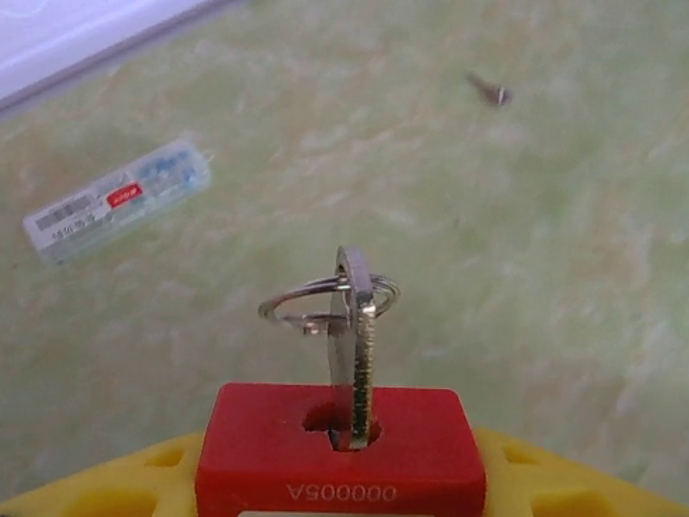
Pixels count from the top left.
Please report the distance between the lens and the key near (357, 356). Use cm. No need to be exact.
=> The key near (357, 356) sits about 7cm away.
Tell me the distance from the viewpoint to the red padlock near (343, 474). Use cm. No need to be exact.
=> The depth is 7cm.
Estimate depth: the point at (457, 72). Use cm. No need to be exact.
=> Close to 47cm.
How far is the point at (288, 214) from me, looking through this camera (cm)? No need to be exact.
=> Close to 38cm.
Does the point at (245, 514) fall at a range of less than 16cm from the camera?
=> yes
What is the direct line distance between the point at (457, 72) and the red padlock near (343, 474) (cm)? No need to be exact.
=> Just about 45cm.
